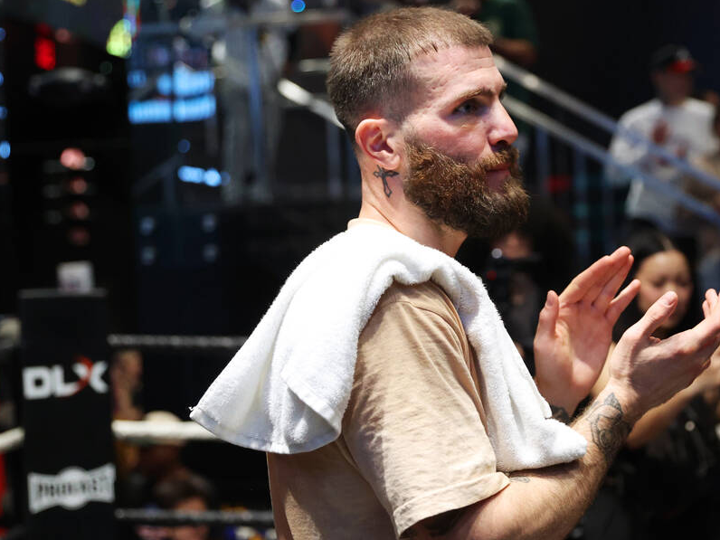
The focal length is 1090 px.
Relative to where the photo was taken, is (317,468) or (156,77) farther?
(156,77)

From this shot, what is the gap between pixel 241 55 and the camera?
690 cm

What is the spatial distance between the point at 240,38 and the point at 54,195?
3538mm

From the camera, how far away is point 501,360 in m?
1.56

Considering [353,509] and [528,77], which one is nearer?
[353,509]

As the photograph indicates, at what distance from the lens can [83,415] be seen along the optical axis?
10.9 ft

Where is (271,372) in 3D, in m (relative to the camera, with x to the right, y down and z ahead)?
(-0.13, 0.15, 1.57)

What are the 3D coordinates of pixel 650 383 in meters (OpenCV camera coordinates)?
(0.43, 0.17, 1.59)

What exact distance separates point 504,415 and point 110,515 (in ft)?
6.87

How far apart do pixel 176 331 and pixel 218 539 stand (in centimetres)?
336

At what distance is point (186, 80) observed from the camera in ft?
23.5

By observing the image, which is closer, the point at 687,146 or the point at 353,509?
the point at 353,509

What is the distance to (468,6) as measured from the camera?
19.4 ft

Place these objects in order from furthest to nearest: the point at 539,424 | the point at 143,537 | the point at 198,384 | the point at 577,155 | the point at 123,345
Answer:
the point at 577,155, the point at 198,384, the point at 143,537, the point at 123,345, the point at 539,424

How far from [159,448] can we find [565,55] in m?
5.57

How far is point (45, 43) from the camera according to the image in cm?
895

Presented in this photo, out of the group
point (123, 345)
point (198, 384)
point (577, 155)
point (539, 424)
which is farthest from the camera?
point (577, 155)

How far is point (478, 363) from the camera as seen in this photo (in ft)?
5.13

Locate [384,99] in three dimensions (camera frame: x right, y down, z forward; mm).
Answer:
(37, -255, 1625)

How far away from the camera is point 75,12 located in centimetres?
805

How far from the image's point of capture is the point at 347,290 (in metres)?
1.46

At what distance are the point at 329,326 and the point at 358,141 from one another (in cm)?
34

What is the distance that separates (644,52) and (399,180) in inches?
316
